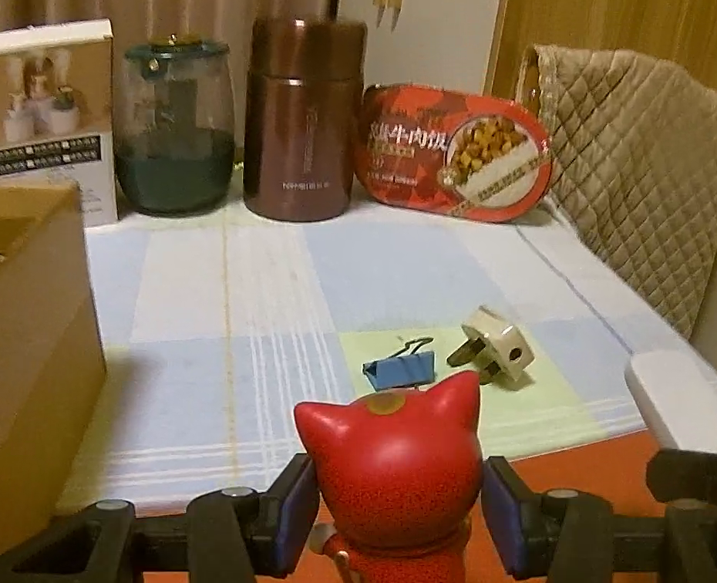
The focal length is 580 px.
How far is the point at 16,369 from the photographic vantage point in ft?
0.697

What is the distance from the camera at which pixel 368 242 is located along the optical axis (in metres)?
0.528

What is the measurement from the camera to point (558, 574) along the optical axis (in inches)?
2.73

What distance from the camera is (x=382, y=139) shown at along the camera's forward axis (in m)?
0.583

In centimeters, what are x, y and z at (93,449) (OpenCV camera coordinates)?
(-14.9, 8.5, 28.7)

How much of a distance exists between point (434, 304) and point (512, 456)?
16.2 cm

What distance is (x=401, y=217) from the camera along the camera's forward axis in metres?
0.585

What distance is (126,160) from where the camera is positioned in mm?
507

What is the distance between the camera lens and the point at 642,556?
0.085 metres

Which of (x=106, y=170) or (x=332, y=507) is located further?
(x=106, y=170)

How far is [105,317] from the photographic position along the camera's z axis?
1.295ft

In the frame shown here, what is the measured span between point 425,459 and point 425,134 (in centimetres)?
48.9

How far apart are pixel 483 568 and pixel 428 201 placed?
1.355 ft

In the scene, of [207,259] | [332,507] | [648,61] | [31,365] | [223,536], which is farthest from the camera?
[648,61]

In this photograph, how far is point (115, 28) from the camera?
3.977ft

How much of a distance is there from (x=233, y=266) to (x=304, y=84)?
0.573ft

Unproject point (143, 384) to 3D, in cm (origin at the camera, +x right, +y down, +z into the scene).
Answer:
(-13.5, 5.6, 33.8)

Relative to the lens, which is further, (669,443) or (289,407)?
(289,407)

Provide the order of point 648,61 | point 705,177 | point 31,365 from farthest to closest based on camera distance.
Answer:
1. point 705,177
2. point 648,61
3. point 31,365

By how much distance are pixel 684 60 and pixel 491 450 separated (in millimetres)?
719

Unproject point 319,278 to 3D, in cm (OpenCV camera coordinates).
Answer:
(-3.2, -1.1, 46.8)

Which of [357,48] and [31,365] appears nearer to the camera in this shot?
[31,365]

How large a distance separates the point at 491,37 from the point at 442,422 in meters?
0.633
